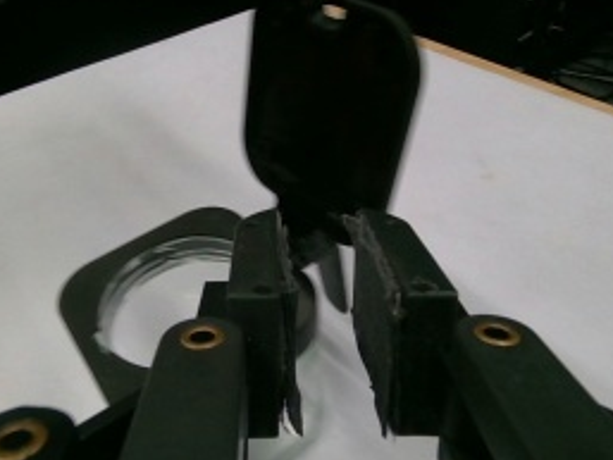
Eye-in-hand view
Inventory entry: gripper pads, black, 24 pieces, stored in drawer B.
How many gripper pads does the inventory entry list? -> 24 pieces
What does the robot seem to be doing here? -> The gripper seems to be reaching toward a dark object on a white surface.
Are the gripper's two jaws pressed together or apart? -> Slightly apart
Depth of the spot at pixel [568, 65] from the viewer (mm)? Number only. -> 1745
Estimate the distance from the camera to the spot @ [332, 110]. Give it in mm. Number only. -> 155
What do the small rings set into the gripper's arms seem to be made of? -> Brass-coloured metal
